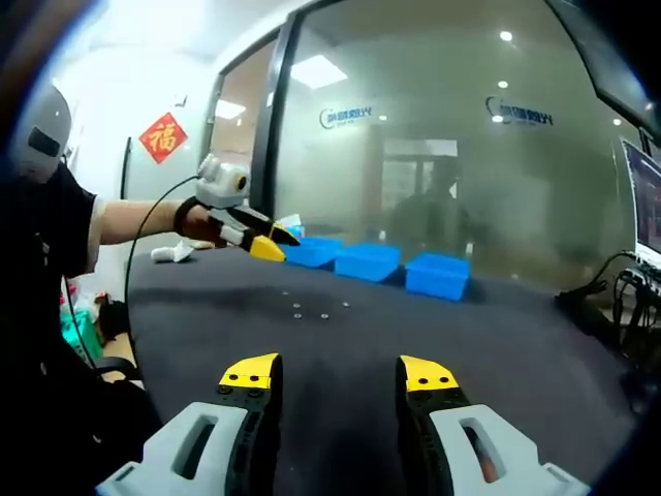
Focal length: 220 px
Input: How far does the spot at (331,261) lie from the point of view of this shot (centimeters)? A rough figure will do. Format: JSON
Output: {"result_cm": 59}
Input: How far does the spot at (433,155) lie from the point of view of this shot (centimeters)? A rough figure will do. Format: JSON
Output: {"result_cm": 59}
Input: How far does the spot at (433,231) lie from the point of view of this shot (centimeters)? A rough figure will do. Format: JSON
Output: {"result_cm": 63}
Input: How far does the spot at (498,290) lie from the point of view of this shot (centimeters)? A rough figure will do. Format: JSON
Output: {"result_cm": 41}
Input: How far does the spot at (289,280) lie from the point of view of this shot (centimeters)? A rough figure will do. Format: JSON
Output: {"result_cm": 43}
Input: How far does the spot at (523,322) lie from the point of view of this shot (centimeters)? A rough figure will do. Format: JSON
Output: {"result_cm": 25}
